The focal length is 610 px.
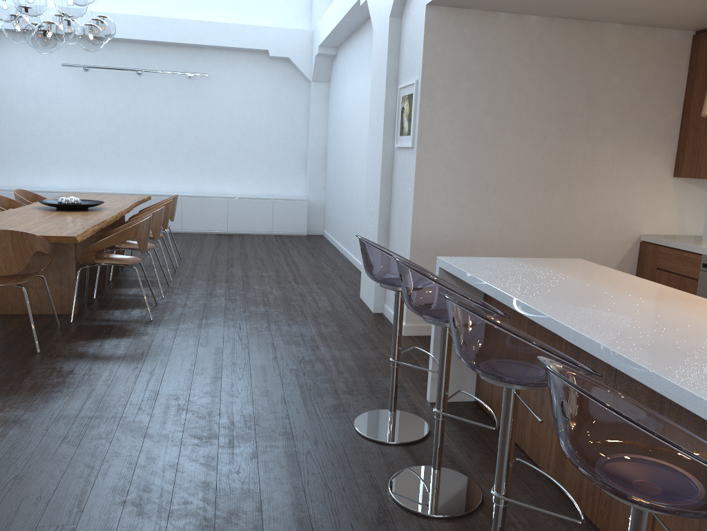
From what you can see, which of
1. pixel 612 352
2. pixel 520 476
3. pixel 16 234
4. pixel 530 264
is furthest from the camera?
pixel 16 234

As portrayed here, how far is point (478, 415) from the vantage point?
3.44m

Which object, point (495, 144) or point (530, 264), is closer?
point (530, 264)

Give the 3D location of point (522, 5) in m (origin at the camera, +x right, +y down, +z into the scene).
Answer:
(1.20, -1.85, 4.36)

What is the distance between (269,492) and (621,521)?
138 centimetres

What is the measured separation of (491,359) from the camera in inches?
66.7

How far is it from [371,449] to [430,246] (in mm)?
2167

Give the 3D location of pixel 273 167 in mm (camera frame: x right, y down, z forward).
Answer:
(-1374, -1684, 10552)

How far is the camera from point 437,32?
4516mm

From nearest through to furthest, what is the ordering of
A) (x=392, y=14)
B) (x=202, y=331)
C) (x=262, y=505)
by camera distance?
(x=262, y=505) < (x=202, y=331) < (x=392, y=14)

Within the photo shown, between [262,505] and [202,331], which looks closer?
[262,505]

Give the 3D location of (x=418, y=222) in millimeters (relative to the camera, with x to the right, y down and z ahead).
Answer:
(507, -330, 4759)

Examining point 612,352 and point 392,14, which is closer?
point 612,352

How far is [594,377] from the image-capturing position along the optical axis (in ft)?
8.01

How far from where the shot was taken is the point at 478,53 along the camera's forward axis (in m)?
4.60

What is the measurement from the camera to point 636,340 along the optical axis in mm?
1985

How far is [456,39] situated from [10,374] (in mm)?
3775

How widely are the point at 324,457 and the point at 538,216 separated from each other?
9.61 feet

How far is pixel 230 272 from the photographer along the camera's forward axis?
7.04 meters

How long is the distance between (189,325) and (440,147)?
242cm

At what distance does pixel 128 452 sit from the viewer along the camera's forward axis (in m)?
2.84

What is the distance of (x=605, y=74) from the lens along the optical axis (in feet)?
15.8

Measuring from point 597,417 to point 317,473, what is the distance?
6.08 feet
